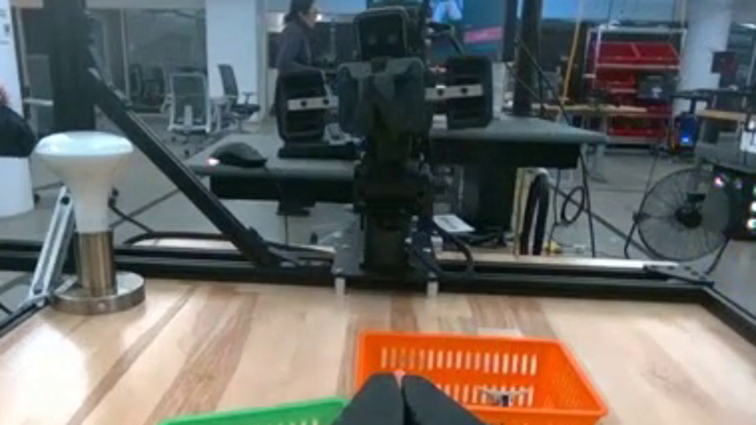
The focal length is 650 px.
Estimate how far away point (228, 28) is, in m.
4.030
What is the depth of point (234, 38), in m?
4.050
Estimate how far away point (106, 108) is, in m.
0.714
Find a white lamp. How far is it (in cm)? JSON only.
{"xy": [86, 156], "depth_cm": 61.8}
